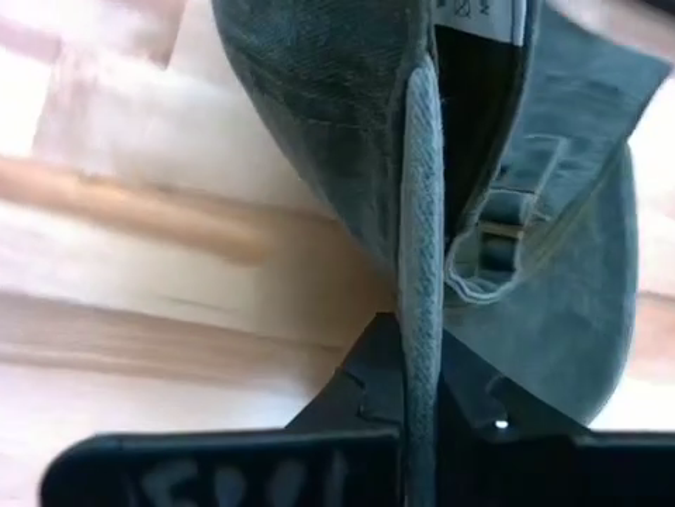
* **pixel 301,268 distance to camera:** 179 mm
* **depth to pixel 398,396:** 67 mm
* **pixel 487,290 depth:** 170 mm
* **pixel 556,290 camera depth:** 188 mm
